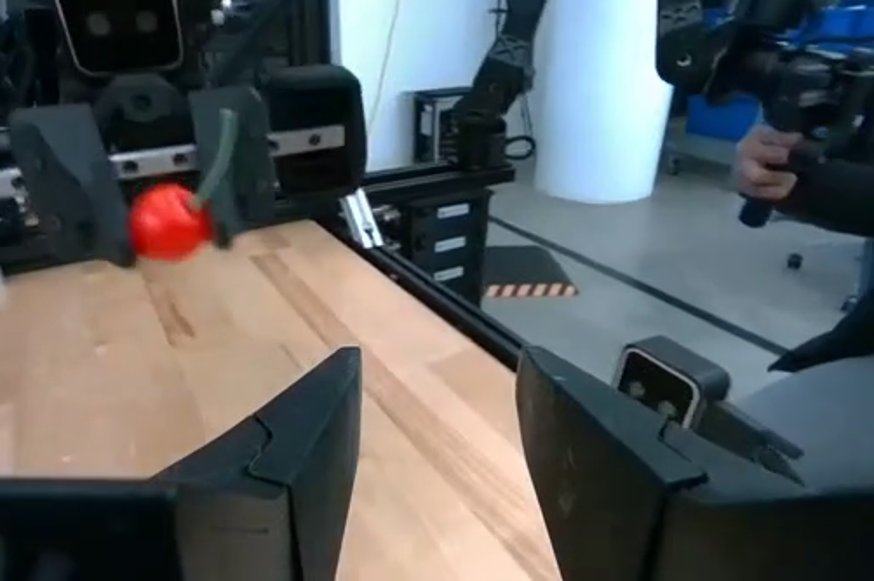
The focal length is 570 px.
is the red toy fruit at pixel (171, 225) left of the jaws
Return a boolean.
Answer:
true
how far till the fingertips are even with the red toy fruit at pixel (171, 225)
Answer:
roughly 74 mm
